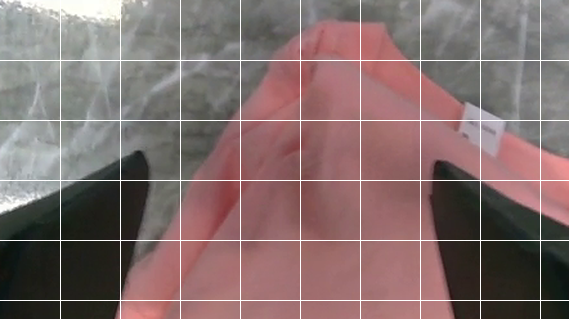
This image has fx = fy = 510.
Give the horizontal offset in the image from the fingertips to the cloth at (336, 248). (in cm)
1.7 centimeters to the right
